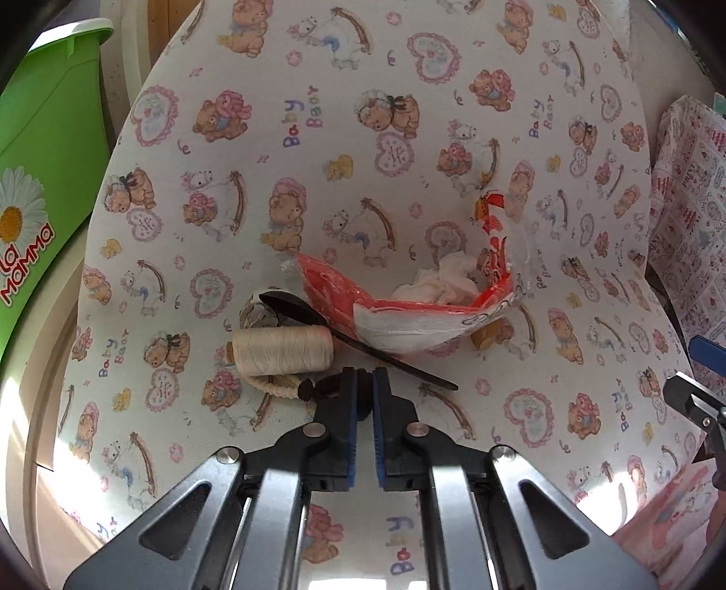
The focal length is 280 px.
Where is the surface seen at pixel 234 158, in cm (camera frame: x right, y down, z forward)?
(-7.5, -8.5, 13.7)

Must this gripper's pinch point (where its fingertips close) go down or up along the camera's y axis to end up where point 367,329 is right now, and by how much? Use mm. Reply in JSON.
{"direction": "up", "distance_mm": 23}

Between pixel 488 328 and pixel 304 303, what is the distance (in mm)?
105

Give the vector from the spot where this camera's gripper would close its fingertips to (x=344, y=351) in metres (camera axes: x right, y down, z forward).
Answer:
(-0.009, -0.008, 0.021)

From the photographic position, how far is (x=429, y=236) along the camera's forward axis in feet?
0.61

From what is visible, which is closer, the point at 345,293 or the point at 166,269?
the point at 345,293

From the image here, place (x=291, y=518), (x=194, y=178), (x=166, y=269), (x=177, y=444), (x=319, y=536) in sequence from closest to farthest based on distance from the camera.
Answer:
(x=291, y=518), (x=319, y=536), (x=177, y=444), (x=194, y=178), (x=166, y=269)

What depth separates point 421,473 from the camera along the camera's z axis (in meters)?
0.06

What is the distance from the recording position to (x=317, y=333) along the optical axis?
133 mm

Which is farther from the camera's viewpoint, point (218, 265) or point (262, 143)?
point (218, 265)

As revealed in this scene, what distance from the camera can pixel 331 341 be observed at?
0.437 ft

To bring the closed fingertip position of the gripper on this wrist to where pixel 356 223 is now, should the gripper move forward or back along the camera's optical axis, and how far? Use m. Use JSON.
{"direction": "forward", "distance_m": 0.044}

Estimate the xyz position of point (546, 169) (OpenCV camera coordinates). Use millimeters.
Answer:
(145, -104, 164)

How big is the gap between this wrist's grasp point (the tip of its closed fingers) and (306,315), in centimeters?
4.2

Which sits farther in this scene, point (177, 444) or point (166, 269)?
point (166, 269)

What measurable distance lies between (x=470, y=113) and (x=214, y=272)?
0.20 m

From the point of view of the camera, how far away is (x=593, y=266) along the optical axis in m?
0.21

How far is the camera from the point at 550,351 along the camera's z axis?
152mm

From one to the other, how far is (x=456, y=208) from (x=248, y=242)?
0.14m

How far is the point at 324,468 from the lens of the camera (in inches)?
2.46

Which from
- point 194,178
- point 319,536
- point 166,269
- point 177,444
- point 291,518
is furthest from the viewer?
point 166,269

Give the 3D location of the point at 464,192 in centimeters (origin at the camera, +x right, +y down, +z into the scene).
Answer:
(7.1, -7.6, 17.2)

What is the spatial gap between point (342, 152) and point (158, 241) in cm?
13.6

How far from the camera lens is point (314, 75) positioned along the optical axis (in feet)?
0.39

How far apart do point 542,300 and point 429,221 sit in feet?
0.35

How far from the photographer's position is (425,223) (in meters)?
0.18

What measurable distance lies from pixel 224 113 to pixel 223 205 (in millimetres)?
59
